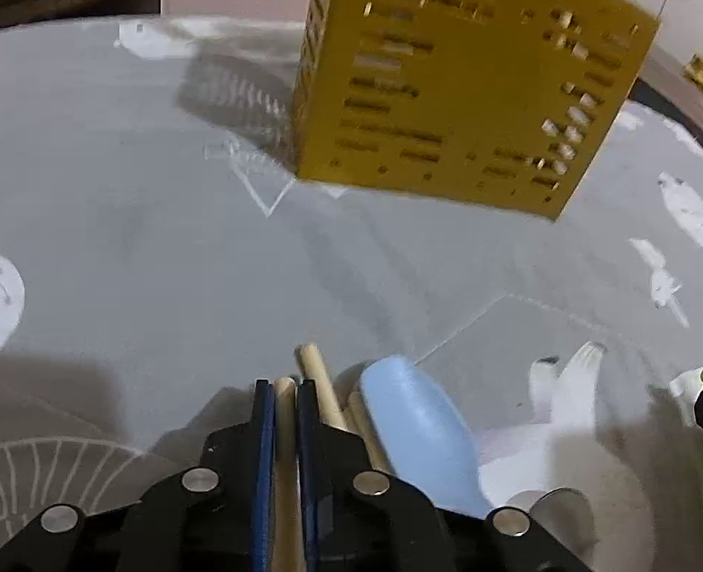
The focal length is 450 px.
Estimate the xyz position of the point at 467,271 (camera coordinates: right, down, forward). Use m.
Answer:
(0.051, -0.006, 0.193)

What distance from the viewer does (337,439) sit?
0.09 m

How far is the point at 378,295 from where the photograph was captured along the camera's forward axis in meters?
0.17

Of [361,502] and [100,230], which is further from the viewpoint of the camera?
[100,230]

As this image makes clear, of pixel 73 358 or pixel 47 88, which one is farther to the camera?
pixel 47 88

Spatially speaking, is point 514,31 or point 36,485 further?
point 514,31

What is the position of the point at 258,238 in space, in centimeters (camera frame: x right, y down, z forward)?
(-3.6, -1.9, 17.4)

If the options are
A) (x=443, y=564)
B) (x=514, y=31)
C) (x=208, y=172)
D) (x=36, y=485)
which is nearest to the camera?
(x=443, y=564)

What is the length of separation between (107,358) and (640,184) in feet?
1.24

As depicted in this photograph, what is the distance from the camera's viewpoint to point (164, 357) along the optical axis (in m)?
0.13

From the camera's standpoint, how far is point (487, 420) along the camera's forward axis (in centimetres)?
15.1

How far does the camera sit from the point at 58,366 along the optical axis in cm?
12.1

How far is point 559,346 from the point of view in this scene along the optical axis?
0.18 m

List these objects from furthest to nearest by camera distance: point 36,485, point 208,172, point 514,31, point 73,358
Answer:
point 208,172, point 514,31, point 73,358, point 36,485

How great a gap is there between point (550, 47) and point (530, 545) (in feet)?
0.60

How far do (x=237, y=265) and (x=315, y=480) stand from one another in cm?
10.4

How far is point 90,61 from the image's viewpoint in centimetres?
22.6

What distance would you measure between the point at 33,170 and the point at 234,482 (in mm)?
178

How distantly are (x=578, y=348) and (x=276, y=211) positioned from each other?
0.14m

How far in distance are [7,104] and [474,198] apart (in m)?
0.27

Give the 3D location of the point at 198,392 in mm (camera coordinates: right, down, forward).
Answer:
(-46, 33, 131)

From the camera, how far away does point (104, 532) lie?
5.9cm

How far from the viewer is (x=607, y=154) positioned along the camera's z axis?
31.9cm
